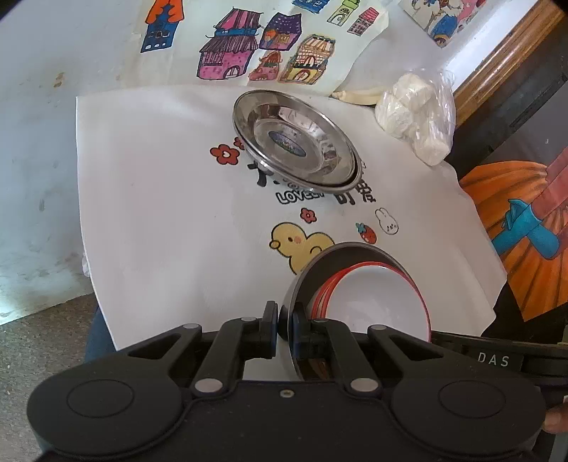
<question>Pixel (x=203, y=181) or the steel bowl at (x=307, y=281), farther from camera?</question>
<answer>Pixel (x=203, y=181).</answer>
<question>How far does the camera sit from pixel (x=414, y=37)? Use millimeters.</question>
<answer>369 millimeters.</answer>
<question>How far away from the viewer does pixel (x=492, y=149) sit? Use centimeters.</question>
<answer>64.3 centimeters.</answer>
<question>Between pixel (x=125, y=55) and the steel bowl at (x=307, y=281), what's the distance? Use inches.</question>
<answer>12.0 inches.</answer>
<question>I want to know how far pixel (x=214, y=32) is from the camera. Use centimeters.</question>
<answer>23.5 centimeters.</answer>
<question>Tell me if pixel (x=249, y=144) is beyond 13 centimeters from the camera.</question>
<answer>Yes.</answer>
